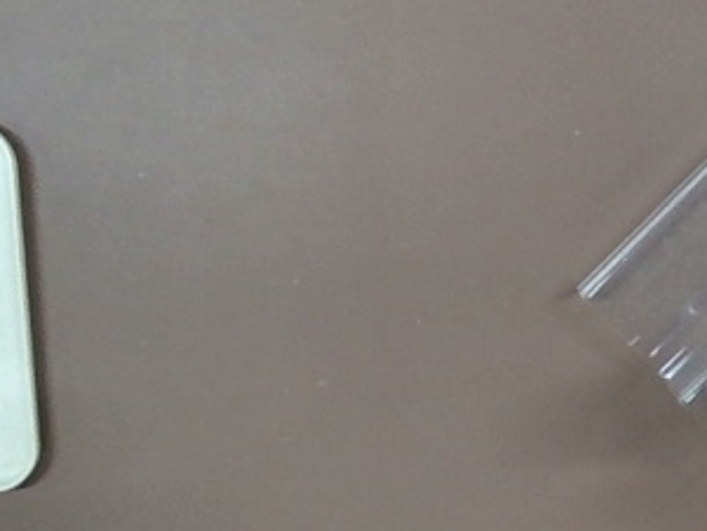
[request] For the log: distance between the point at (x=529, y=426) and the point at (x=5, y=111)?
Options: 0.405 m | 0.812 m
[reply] 0.405 m
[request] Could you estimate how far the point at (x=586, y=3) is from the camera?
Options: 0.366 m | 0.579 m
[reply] 0.579 m
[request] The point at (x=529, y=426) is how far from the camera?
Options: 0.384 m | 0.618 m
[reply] 0.618 m
